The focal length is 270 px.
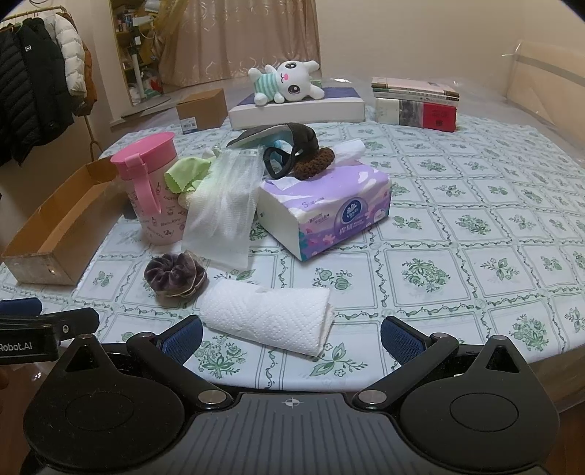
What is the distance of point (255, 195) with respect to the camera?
290 millimetres

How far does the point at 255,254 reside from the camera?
1.014 ft

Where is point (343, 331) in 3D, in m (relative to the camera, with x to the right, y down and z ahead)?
(0.045, 0.069, 0.228)

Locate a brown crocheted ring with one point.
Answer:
(313,160)

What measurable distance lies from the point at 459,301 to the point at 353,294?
0.110 m

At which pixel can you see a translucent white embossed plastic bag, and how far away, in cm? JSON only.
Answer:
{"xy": [223, 208], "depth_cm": 29.2}

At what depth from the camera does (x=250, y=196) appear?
28.8cm

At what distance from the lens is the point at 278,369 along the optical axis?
0.678 ft

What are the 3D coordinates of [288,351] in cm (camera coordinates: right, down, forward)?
(-0.2, 8.3, 22.0)

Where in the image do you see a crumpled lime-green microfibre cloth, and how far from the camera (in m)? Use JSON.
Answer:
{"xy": [187, 175], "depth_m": 0.307}

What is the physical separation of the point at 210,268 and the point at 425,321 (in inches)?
9.18

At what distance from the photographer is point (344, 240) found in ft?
1.011

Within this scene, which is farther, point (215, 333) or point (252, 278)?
point (252, 278)

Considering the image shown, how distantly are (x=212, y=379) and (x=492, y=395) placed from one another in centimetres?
20.6

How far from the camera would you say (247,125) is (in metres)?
0.666

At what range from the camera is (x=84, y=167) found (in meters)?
0.509

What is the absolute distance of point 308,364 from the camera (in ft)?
0.685

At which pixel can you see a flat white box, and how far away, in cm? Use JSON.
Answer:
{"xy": [296, 110], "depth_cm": 62.9}

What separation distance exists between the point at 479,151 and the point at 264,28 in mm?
2028

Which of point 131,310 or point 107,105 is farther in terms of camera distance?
point 107,105

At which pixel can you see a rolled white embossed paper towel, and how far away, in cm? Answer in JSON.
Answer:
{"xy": [267, 316], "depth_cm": 22.1}

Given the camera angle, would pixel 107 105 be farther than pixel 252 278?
Yes
